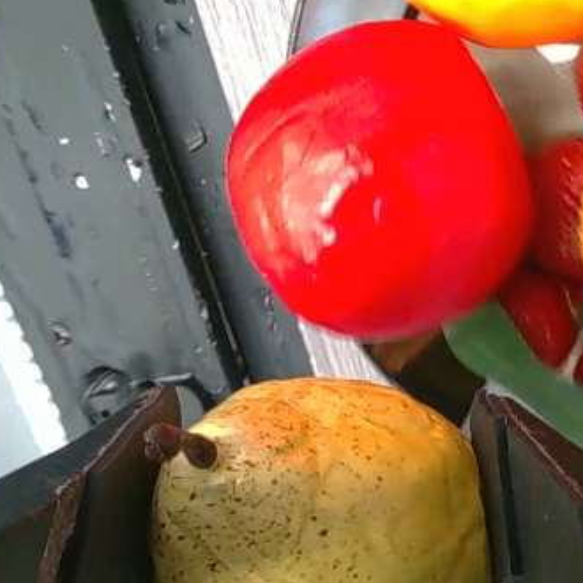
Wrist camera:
The span of the red apple seen at (380, 172) from edge to edge is 6.7 cm.
In the real scene, the yellow fruit seen at (318, 560) and the red apple seen at (380, 172) are separated by 8.1 cm, point to point.
Relative to the camera, the yellow fruit seen at (318, 560) sits at a depth of 11.1 cm.
The distance from the camera to the red apple seen at (380, 172) comes out to 14.8 cm.
